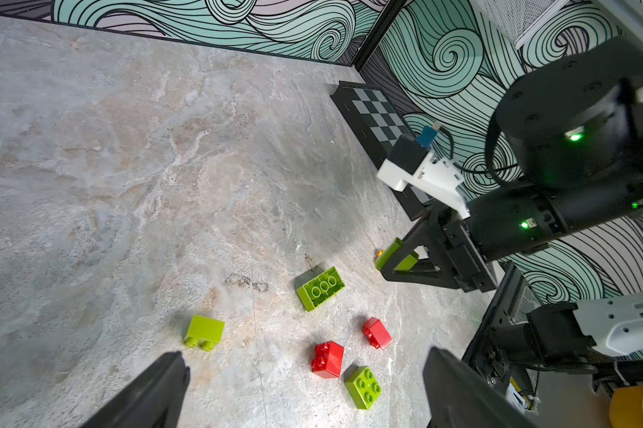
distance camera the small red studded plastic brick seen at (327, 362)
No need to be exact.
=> About 286mm.
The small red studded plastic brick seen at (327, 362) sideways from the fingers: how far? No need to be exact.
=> Right 26mm.
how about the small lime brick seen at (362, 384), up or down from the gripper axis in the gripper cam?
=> Down.
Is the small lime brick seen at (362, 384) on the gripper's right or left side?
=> Right.
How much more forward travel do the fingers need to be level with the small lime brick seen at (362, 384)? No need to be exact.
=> About 125mm.
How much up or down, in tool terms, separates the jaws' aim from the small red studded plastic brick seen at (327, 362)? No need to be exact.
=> Down 178mm.
